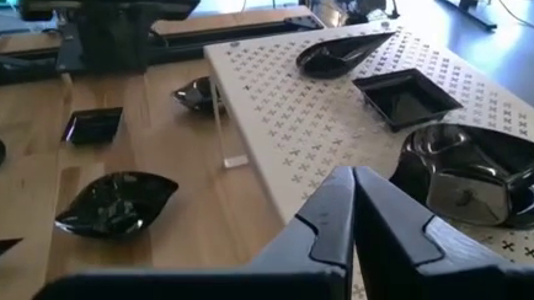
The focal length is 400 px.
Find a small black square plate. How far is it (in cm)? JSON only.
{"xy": [91, 128], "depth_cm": 50.1}
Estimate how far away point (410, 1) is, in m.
3.350
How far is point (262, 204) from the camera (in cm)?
42.8
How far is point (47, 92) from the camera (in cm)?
57.1
